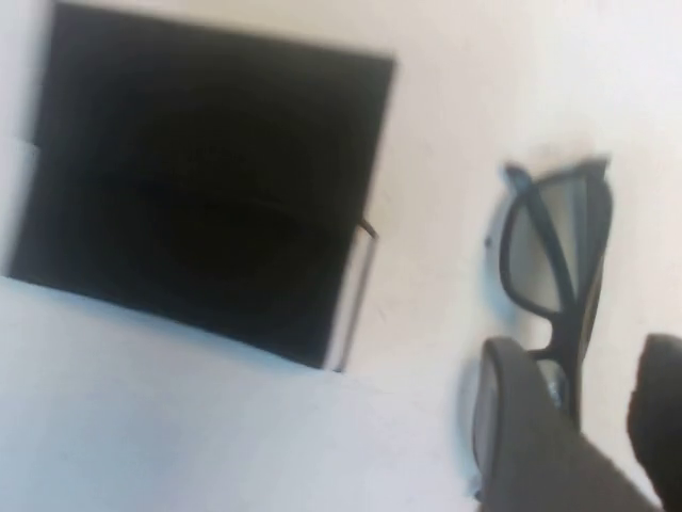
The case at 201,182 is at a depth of 292 millimeters.
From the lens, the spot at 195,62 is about 296 millimeters away.
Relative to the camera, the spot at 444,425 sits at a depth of 296 millimeters.
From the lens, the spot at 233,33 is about 294 millimeters away.
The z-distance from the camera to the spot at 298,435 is 313 millimeters.
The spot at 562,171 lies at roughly 292 millimeters from the camera.
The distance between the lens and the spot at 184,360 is 330 millimeters.
